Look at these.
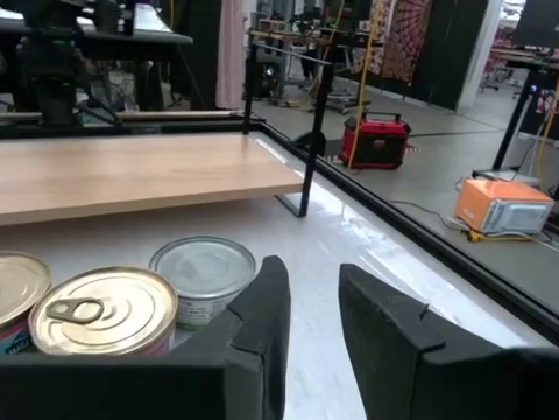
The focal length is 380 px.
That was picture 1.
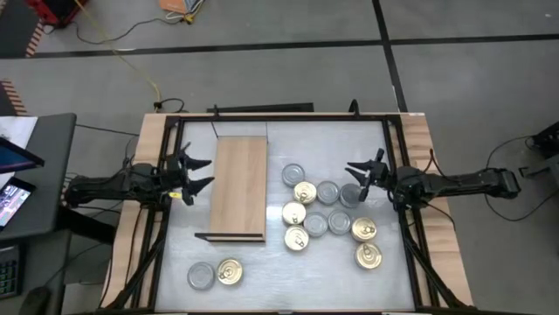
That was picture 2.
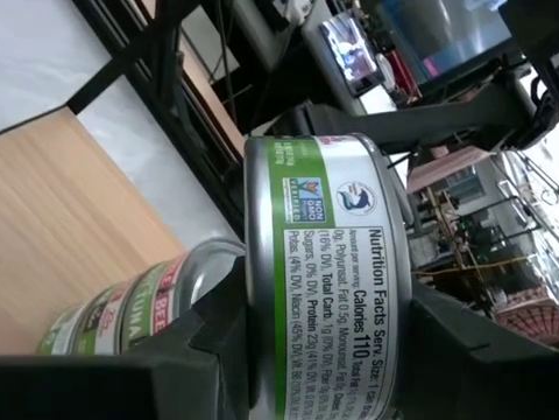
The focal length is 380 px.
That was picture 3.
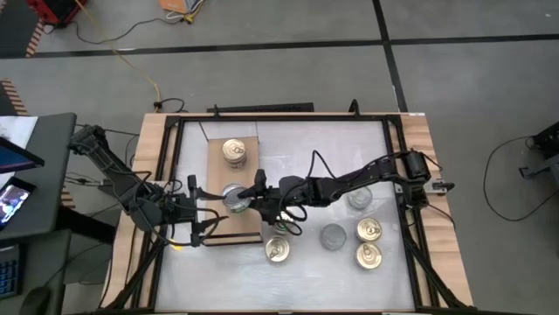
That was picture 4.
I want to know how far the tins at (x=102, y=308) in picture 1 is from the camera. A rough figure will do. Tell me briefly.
23 cm from the camera.

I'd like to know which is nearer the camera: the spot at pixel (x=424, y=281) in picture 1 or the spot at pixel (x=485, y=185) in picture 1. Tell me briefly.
The closer one is the spot at pixel (x=424, y=281) in picture 1.

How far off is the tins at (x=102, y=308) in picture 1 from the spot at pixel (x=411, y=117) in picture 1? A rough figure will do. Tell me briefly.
Estimated: 525 cm.

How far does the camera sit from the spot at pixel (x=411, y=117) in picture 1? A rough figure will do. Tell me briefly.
Somewhere near 497 cm.

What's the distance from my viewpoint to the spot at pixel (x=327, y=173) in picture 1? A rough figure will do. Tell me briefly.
I'd say 59 cm.

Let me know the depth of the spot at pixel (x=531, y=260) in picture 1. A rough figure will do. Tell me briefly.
I'd estimate 206 cm.

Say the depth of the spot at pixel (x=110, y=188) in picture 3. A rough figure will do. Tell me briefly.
Its depth is about 26 cm.

